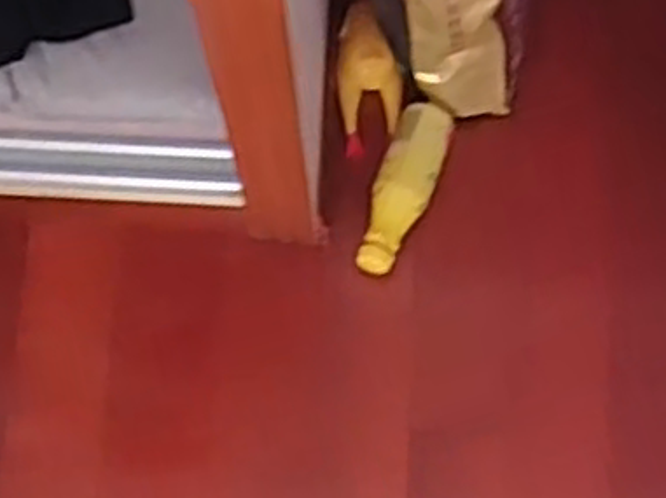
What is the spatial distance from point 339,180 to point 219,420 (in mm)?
332

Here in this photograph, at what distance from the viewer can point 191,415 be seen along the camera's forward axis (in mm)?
1348

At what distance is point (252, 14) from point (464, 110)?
55.6 centimetres

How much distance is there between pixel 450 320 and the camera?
1.353 meters

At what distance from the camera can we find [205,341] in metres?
1.358

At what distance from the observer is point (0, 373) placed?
138.1cm

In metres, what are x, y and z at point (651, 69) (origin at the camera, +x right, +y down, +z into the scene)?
(0.461, -0.258, 1.606)

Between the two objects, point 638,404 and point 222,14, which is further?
point 638,404

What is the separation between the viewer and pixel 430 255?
1374 mm

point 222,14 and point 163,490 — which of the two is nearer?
point 222,14

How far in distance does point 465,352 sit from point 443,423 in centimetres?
9.7

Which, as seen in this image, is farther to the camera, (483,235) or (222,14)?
(483,235)

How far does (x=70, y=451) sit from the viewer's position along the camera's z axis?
135.6 centimetres

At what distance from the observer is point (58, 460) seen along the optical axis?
135.6 centimetres

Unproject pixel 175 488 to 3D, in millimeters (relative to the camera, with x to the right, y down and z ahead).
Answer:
(-195, 297, 1336)

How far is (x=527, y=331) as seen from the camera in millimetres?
1354

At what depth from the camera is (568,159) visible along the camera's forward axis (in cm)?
144.9

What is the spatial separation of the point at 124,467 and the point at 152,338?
6.48 inches

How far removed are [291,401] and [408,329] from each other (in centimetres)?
16.9

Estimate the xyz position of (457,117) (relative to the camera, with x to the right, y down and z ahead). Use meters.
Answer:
(0.159, -0.165, 1.416)

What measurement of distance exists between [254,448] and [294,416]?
0.064 m
